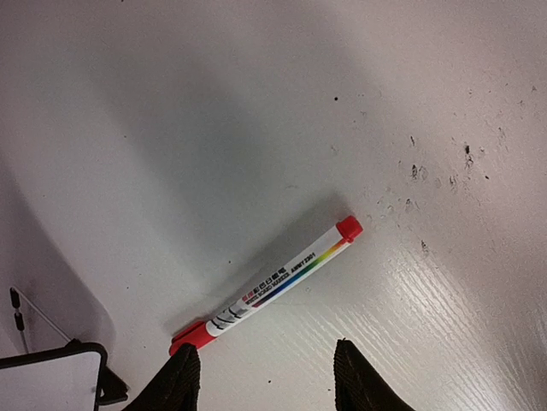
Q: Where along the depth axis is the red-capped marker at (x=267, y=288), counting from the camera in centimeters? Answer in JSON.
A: {"result_cm": 13.7}
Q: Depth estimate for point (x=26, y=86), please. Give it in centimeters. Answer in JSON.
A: {"result_cm": 18.1}
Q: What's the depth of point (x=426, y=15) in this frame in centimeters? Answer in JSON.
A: {"result_cm": 9.6}
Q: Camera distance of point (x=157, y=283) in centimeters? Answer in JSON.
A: {"result_cm": 16.8}
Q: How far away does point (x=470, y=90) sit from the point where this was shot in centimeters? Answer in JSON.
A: {"result_cm": 9.8}
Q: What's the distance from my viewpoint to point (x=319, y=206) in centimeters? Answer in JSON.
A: {"result_cm": 12.9}
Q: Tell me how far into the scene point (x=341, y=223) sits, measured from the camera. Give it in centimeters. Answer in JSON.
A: {"result_cm": 12.4}
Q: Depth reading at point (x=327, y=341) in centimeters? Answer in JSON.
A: {"result_cm": 14.2}
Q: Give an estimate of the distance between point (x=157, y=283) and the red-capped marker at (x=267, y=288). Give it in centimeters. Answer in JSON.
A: {"result_cm": 7.4}
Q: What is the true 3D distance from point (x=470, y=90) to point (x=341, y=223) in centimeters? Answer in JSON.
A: {"result_cm": 8.3}
